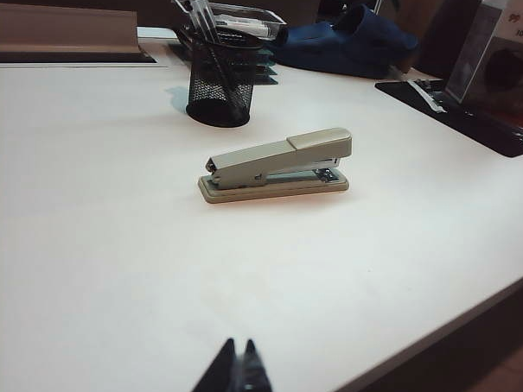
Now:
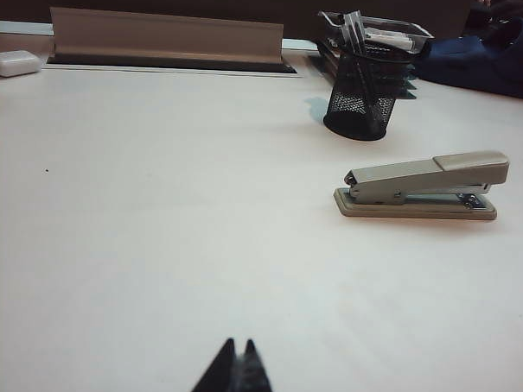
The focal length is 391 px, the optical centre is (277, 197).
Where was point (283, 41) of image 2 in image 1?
[138, 29]
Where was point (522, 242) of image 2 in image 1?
[370, 206]
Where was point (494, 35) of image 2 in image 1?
[342, 21]
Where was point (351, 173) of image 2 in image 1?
[211, 160]
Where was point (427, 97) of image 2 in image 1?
[288, 81]
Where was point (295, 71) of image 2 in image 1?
[154, 60]
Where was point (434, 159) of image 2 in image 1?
[288, 139]
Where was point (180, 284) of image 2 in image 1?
[22, 303]
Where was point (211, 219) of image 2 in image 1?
[58, 226]
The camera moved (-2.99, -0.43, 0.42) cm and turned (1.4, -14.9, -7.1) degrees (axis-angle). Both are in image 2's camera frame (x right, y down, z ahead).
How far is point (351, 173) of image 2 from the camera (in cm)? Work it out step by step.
Same point in image 1: (211, 160)
Lens distortion: small
Without the rotation = (211, 160) rotated by (-1.4, 14.9, 7.1) degrees = (318, 168)
Shift in x = 318 − 351 = -33 px
Pixels from centre = 318 − 277 = 41 px
Depth = (focal length × move right − pixels from centre × move ahead) / shift = (391 × (-2.99) − 41 × 0.42) / (-33) = (-1169.09 − 17.22) / (-33) = -1186.31 / (-33) = 35.9 cm
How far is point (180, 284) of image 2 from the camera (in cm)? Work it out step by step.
Same point in image 1: (22, 303)
Lens distortion: small
Without the rotation = (22, 303) rotated by (-1.4, 14.9, 7.1) degrees = (137, 277)
Shift in x = 137 − 180 = -43 px
Pixels from centre = 137 − 277 = -140 px
Depth = (focal length × move right − pixels from centre × move ahead) / shift = (391 × (-2.99) − (-140) × 0.42) / (-43) = (-1169.09 − (-58.8)) / (-43) = -1110.29 / (-43) = 25.8 cm
